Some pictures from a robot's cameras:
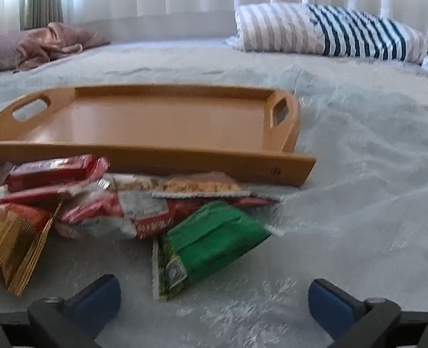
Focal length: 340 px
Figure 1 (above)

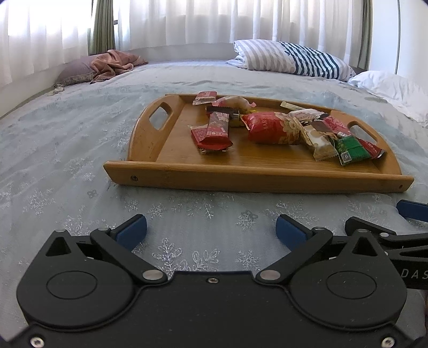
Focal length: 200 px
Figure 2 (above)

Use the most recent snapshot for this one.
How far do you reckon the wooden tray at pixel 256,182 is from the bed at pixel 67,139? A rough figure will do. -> 30 cm
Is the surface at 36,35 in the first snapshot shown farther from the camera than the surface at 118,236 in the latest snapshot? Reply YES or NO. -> YES
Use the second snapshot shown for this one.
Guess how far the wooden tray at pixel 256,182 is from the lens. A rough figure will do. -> 17 cm
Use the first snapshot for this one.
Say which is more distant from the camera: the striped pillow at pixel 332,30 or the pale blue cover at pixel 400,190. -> The striped pillow
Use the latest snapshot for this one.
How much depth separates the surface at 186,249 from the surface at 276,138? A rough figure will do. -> 10 cm
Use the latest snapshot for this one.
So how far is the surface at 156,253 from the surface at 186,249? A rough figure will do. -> 2 cm
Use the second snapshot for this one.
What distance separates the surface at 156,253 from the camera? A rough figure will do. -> 13 cm
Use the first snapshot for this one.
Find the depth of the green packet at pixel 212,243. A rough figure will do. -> 17 cm
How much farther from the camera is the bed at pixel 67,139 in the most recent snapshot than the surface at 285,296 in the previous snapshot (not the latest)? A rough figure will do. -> 11 cm
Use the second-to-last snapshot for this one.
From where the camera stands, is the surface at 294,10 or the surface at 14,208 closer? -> The surface at 14,208
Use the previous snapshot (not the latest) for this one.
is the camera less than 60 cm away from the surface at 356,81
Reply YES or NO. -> NO
